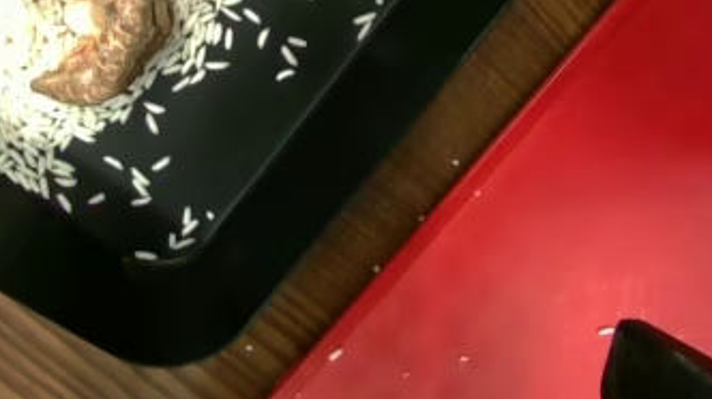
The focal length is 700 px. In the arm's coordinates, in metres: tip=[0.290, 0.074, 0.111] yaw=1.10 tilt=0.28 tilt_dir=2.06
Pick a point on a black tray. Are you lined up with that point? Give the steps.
Black tray: pixel (275, 144)
Where the gripper would land: (205, 134)
Gap right in the image ≈ 0.022 m
Gap up in the image ≈ -0.004 m
Image right, in the arm's axes = (cos(yaw), sin(yaw)) = (cos(1.10), sin(1.10)) = (0.454, 0.891)
Image up, in the arm's axes = (-sin(yaw), cos(yaw)) = (-0.891, 0.454)
Move = gap right × image right + gap up × image up = 0.022 × (0.454, 0.891) + (-0.004) × (-0.891, 0.454) = (0.014, 0.018) m
New position = tip + move = (0.290, 0.074) + (0.014, 0.018) = (0.304, 0.092) m
Length of the move = √(0.014² + 0.018²) = 0.023 m
Lined up (within 0.02 m)? 0.023 ≥ 0.02, so no
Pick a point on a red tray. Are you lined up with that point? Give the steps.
Red tray: pixel (708, 194)
Where the gripper would land: (205, 134)
Gap right in the image ≈ 0.181 m
Gap up in the image ≈ -0.030 m
Image right, in the arm's axes = (cos(yaw), sin(yaw)) = (cos(1.10), sin(1.10)) = (0.454, 0.891)
Image up, in the arm's axes = (-sin(yaw), cos(yaw)) = (-0.891, 0.454)
Move = gap right × image right + gap up × image up = 0.181 × (0.454, 0.891) + (-0.030) × (-0.891, 0.454) = (0.109, 0.148) m
New position = tip + move = (0.290, 0.074) + (0.109, 0.148) = (0.399, 0.222) m
Length of the move = √(0.109² + 0.148²) = 0.184 m
Lined up (within 0.02 m)? 0.184 ≥ 0.02, so no
